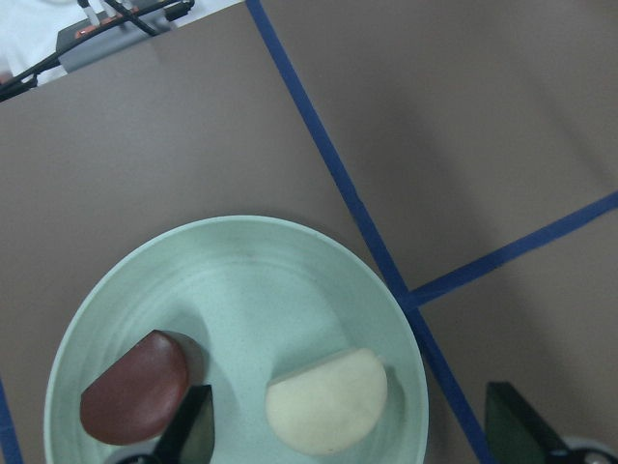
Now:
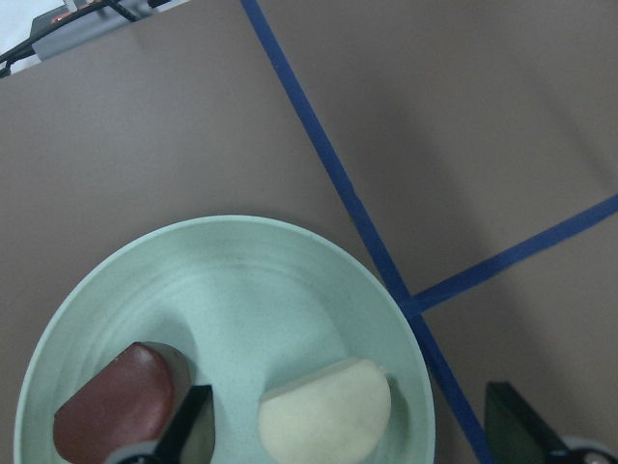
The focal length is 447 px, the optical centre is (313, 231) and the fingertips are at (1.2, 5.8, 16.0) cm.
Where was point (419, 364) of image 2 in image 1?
[414, 354]
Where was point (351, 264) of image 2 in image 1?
[353, 261]
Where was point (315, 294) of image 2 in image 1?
[319, 288]
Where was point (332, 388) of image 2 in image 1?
[333, 374]
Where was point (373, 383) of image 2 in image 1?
[370, 370]
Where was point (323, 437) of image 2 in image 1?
[325, 418]
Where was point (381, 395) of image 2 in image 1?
[378, 381]
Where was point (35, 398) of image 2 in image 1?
[63, 381]
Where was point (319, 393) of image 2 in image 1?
[321, 379]
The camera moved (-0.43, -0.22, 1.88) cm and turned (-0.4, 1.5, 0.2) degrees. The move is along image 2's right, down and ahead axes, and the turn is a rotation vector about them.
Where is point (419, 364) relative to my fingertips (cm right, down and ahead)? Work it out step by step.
Same point in image 1: (414, 354)
Lens distortion: small
Corrected for the turn = (414, 354) rotated by (0.4, -1.5, -0.2) degrees = (402, 350)
Disparity in x = 402 - 419 = -17 px
Pixels from centre = 402 - 313 = 89 px
Depth = (focal length * move right - pixels from centre * move ahead) / disparity = (447 * (-0.43) - 89 * 1.88) / (-17) = (-192.21 - 167.32) / (-17) = -359.53 / (-17) = 21.1 cm
Right of the camera = (x - centre x) * depth / focal length = (419 - 313) * 21.1 / 447 = 5.0 cm
Down from the camera = (y - centre y) * depth / focal length = (364 - 231) * 21.1 / 447 = 6.3 cm
Offset = (right, down, depth) - fingertips = (5.0, 6.3, 21.1) - (1.2, 5.8, 16.0) = (3.8, 0.5, 5.1) cm
Would closing now pinch that exact spot? no
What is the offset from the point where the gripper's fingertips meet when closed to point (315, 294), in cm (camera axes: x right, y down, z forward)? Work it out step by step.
Same point in image 1: (319, 288)
Lens distortion: small
Corrected for the turn = (319, 288) rotated by (0.4, -1.5, -0.2) degrees = (307, 285)
Disparity in y = 285 - 294 = -9 px, too small to triangulate
Depth ≈ 24.4 cm
Right of the camera = (x - centre x) * depth / focal length = (315 - 313) * 24.4 / 447 = 0.1 cm
Down from the camera = (y - centre y) * depth / focal length = (294 - 231) * 24.4 / 447 = 3.4 cm
Offset = (right, down, depth) - fingertips = (0.1, 3.4, 24.4) - (1.2, 5.8, 16.0) = (-1.1, -2.4, 8.4) cm
Would closing now pinch that exact spot? no
